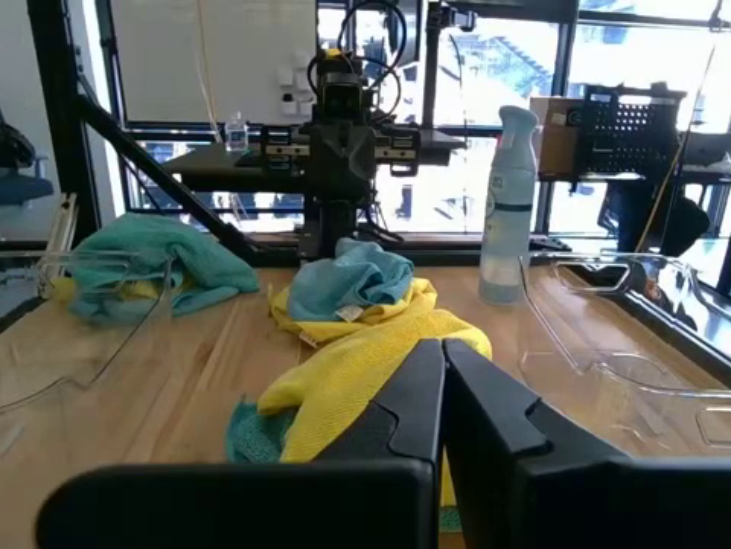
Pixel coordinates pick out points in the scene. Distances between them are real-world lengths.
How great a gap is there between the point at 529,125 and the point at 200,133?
7.523 feet

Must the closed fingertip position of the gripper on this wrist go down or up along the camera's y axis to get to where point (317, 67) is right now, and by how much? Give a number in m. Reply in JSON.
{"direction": "up", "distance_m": 0.271}

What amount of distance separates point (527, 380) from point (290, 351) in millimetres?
241

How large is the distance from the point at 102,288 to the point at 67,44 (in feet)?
1.081

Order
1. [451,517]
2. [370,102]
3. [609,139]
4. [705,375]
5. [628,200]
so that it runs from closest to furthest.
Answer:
1. [451,517]
2. [705,375]
3. [370,102]
4. [609,139]
5. [628,200]

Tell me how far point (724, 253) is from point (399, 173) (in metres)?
3.790

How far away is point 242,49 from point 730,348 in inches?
94.83

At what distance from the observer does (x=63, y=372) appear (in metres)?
0.474

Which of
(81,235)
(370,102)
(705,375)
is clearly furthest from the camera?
(81,235)

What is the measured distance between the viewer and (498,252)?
24.27 inches

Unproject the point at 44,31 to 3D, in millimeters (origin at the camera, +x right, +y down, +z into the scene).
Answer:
(-390, -297, 625)

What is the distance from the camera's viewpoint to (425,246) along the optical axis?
0.821m

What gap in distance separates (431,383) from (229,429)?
1.103 feet

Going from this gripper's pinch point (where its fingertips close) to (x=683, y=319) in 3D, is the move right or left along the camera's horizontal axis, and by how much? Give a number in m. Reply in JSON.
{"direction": "right", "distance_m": 0.364}

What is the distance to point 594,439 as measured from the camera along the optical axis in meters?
0.063

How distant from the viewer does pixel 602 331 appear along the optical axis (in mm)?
569

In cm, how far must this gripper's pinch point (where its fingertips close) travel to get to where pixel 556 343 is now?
47.4

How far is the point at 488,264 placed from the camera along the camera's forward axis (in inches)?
24.86

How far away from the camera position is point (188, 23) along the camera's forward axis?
2383mm

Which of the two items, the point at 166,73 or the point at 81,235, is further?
the point at 166,73

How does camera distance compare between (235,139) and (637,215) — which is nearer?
(235,139)

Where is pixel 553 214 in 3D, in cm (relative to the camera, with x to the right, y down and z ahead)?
(127.7, -40.8, 328.8)

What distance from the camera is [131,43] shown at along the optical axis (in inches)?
95.30

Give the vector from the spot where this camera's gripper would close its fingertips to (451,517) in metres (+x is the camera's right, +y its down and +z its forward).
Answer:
(0.033, 0.123, 0.178)

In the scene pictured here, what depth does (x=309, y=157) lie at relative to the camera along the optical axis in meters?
0.544

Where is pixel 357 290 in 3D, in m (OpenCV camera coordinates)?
(-0.008, 0.017, 0.537)

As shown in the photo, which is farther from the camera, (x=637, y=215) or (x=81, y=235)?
(x=637, y=215)
